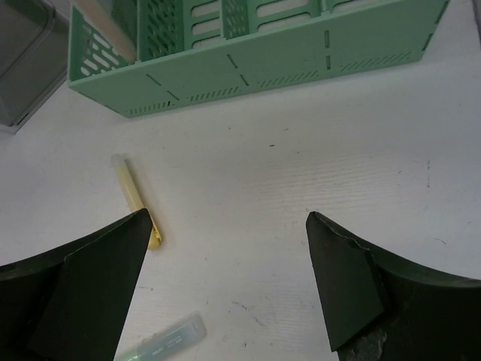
Which side would I find the yellow highlighter located at (124, 176) on relative to my fingers, left or right?
[A] right [B] left
[B] left
Would the hand remain short of the yellow highlighter located at (124, 176) following a 0.3 meters forward move along its axis?
[A] Yes [B] No
[B] No
